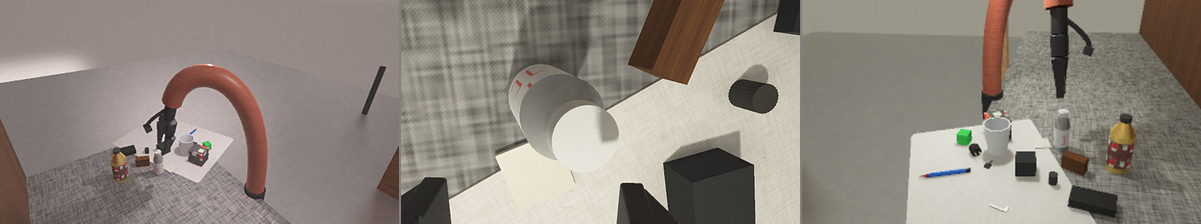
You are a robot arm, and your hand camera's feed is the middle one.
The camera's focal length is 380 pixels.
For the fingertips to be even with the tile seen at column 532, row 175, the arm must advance 146 millimetres.
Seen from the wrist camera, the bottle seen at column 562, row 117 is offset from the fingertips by 9 millimetres right.
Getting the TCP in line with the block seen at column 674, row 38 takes 80 millimetres right and 35 millimetres up.
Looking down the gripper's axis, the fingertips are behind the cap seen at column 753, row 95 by 169 millimetres.
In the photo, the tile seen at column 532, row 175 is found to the left of the gripper.
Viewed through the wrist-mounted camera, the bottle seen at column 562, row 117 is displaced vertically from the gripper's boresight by 17 millimetres up.
